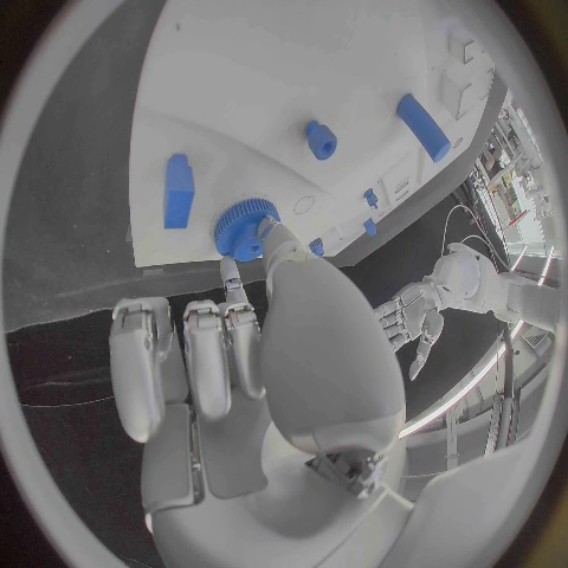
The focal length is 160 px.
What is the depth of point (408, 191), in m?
0.210
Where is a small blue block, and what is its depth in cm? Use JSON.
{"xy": [180, 189], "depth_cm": 5.8}
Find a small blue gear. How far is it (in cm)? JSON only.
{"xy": [237, 227], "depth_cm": 12.7}
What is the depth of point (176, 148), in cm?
6.2
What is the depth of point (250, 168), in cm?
9.5
